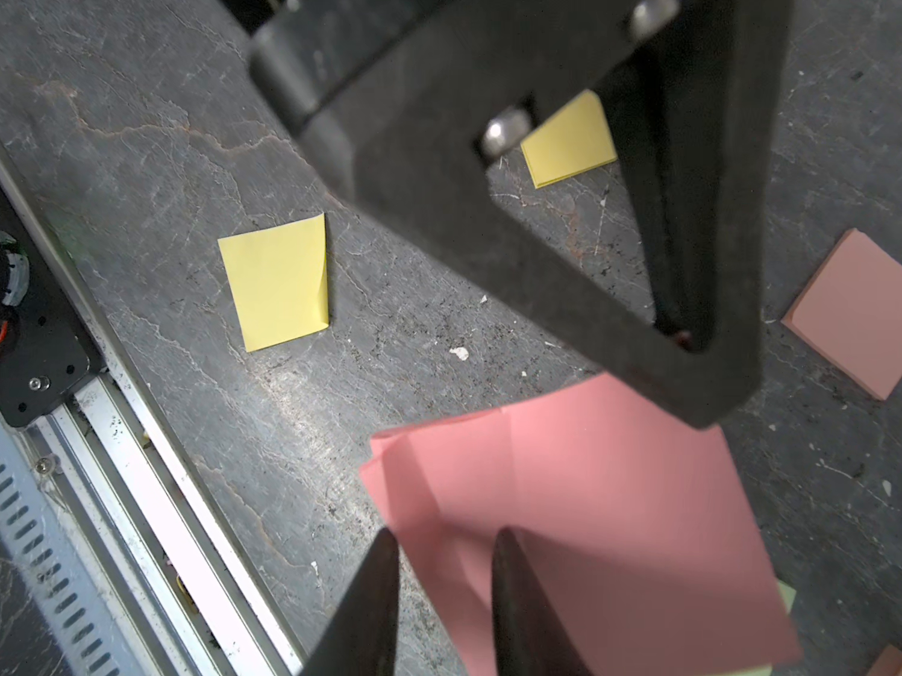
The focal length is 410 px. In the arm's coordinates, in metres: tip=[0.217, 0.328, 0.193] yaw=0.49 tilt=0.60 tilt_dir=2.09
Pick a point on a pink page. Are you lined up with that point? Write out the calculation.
Pink page: pixel (618, 487)
Where the gripper would land if lowered vertically: (453, 547)
Offset right in the image ~ 0.034 m
Offset up in the image ~ 0.016 m
Image right, in the arm's axes = (cos(yaw), sin(yaw)) = (cos(0.49), sin(0.49)) = (0.882, 0.471)
Image up, in the arm's axes = (-sin(yaw), cos(yaw)) = (-0.471, 0.882)
Move = offset right * image right + offset up * image up = 0.034 * (0.882, 0.471) + 0.016 * (-0.471, 0.882) = (0.022, 0.030) m
Target = tip + move = (0.217, 0.328) + (0.022, 0.030) = (0.239, 0.358) m
Length of the move = sqrt(0.022**2 + 0.030**2) = 0.037 m
Lined up (within 0.02 m)? 0.037 >= 0.02, so no
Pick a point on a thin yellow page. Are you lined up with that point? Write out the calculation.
Thin yellow page: pixel (276, 261)
Where the gripper would land if lowered vertically: (453, 547)
Offset right in the image ~ -0.128 m
Offset up in the image ~ 0.111 m
Image right, in the arm's axes = (cos(yaw), sin(yaw)) = (cos(0.49), sin(0.49)) = (0.882, 0.471)
Image up, in the arm's axes = (-sin(yaw), cos(yaw)) = (-0.471, 0.882)
Move = offset right * image right + offset up * image up = -0.128 * (0.882, 0.471) + 0.111 * (-0.471, 0.882) = (-0.165, 0.038) m
Target = tip + move = (0.217, 0.328) + (-0.165, 0.038) = (0.052, 0.366) m
Length of the move = sqrt((-0.165)**2 + 0.038**2) = 0.169 m
Lined up (within 0.02 m)? 0.169 >= 0.02, so no
